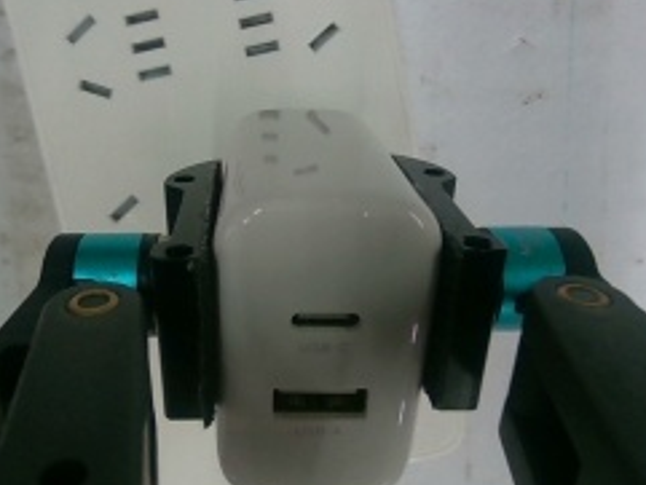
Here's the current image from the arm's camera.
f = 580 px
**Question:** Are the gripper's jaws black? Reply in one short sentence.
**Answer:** Yes, the gripper's jaws are black.

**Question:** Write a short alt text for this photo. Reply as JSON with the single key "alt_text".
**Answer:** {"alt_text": "A glossy white object held between two black gripper jaws above a pale surface with small grey marks"}

**Question:** How far from the camera would you say the spot at pixel (x=588, y=344) is? In inches, please.
**Answer:** 2.8

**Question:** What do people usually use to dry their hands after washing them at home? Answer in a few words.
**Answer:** A hand towel

**Question:** Looking at this photo, what's the depth of the spot at pixel (x=569, y=355)? In inches, please.
**Answer:** 2.8

**Question:** Let me know the depth of the white USB charger seen at (x=325, y=309). In inches, please.
**Answer:** 3.5

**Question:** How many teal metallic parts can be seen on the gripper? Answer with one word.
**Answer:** Two

